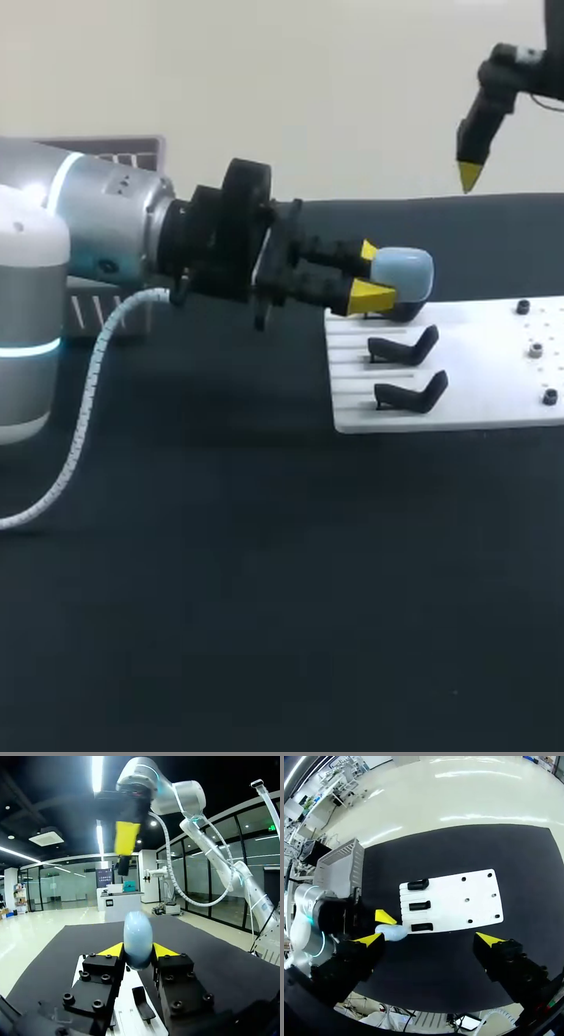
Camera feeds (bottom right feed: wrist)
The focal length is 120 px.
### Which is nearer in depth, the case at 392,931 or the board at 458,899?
The case

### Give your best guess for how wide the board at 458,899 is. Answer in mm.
158 millimetres

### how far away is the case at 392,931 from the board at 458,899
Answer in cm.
21.3 centimetres

